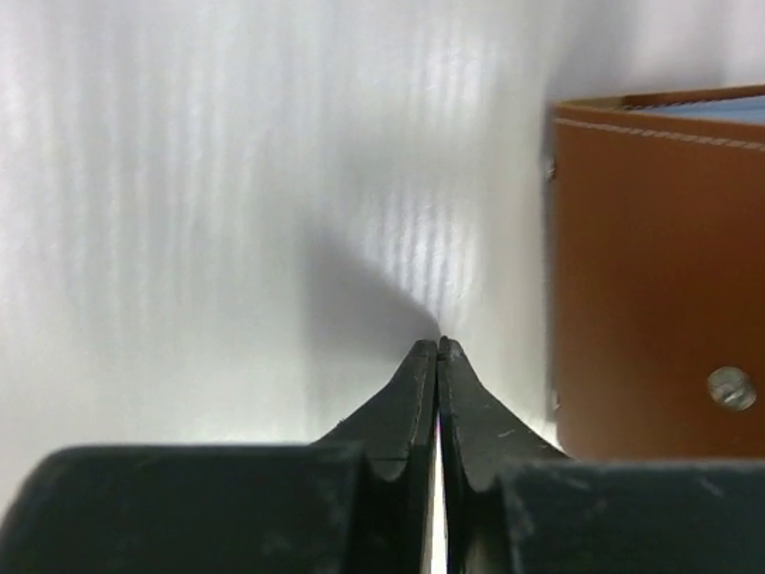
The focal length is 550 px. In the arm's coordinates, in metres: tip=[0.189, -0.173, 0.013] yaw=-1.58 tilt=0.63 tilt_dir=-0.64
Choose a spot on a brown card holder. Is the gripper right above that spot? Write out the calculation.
Brown card holder: at (716, 243)
Where the gripper would land: (433, 349)
Error right in the image ≈ 0.033 m
Error up in the image ≈ 0.042 m
Image right, in the arm's axes = (cos(yaw), sin(yaw)) = (cos(-1.58), sin(-1.58)) = (-0.009, -1.000)
Image up, in the arm's axes = (-sin(yaw), cos(yaw)) = (1.000, -0.009)
Move = error right × image right + error up × image up = 0.033 × (-0.009, -1.000) + 0.042 × (1.000, -0.009) = (0.042, -0.033) m
Target = tip + move = (0.189, -0.173) + (0.042, -0.033) = (0.231, -0.206) m
Length of the move = √(0.042² + (-0.033)²) = 0.053 m
Lined up (within 0.02 m)? 0.053 ≥ 0.02, so no
